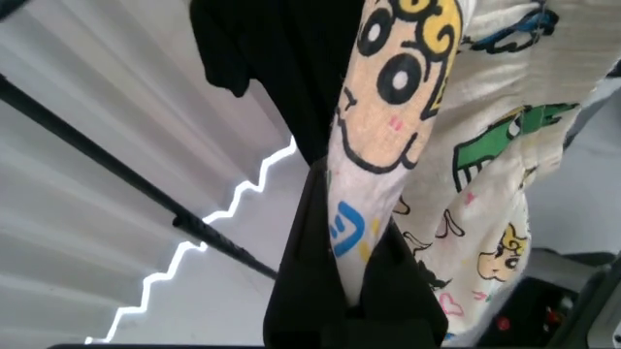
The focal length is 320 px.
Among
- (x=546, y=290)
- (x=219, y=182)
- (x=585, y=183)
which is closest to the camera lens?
(x=546, y=290)

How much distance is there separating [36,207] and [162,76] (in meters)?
0.506

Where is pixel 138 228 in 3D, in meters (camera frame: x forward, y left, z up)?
(1.126, 0.611, -0.187)

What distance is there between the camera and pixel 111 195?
989mm

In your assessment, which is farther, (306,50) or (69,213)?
(69,213)

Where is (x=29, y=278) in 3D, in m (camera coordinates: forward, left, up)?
(0.942, 0.844, -0.311)

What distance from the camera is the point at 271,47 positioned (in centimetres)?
62.9

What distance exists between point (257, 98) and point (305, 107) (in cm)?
50.6

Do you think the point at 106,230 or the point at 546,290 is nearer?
the point at 546,290

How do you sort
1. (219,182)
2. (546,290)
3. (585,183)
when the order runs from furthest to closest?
(219,182) → (585,183) → (546,290)

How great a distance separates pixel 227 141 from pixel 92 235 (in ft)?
1.798

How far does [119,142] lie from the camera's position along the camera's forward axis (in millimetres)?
935

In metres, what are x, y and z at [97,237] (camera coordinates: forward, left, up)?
(1.036, 0.700, -0.202)

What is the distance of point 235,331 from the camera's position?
1.197m

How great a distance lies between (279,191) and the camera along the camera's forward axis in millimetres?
1432

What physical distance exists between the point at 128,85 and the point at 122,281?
768 millimetres

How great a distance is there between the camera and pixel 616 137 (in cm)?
102.1

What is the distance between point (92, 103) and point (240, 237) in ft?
2.520

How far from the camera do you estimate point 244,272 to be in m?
1.299

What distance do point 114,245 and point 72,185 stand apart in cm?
29.8

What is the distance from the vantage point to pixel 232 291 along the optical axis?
1272mm

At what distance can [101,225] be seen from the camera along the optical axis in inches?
40.31

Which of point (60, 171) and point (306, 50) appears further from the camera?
point (60, 171)
